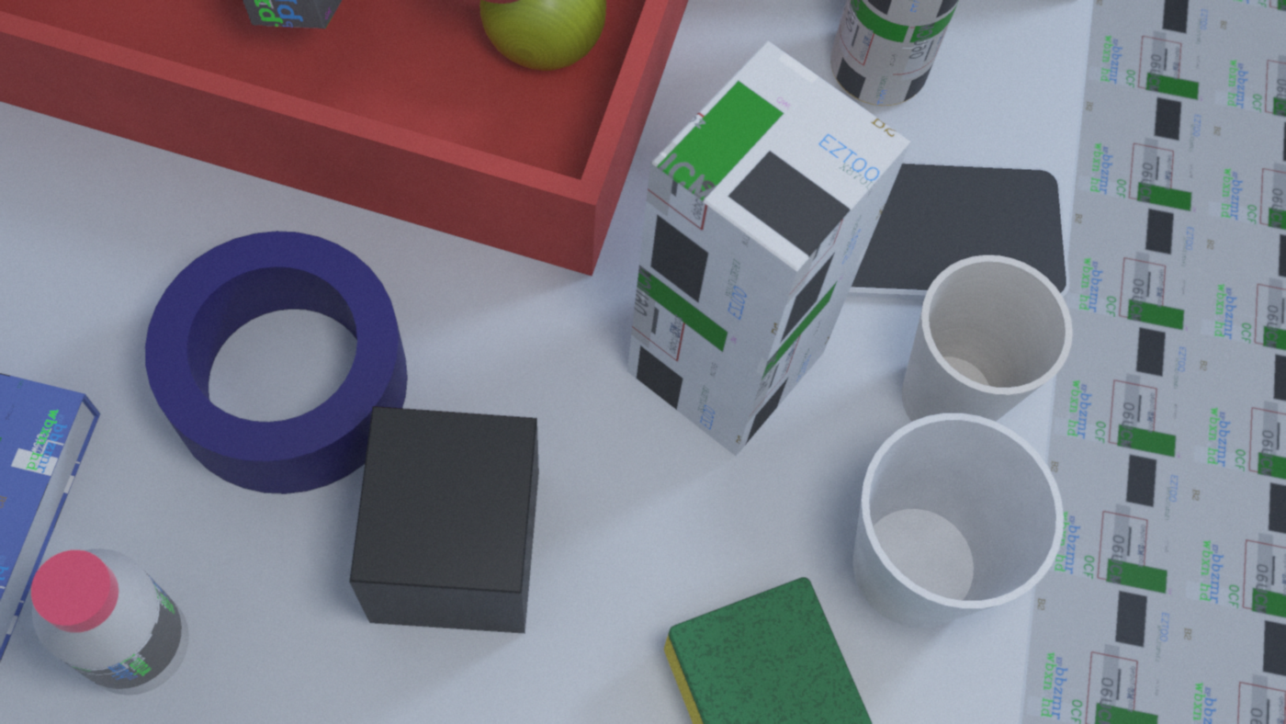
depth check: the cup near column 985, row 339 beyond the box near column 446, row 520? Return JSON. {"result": true}
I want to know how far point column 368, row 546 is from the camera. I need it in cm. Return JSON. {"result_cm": 63.7}
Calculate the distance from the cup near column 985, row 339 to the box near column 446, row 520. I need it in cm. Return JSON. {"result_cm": 27.4}
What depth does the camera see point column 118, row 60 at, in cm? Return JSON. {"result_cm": 72.0}
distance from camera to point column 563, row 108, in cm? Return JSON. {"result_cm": 80.6}
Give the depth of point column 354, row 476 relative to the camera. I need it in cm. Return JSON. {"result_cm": 72.8}
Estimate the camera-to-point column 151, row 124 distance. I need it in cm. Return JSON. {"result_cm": 76.5}
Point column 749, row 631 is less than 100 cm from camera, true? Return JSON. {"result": true}
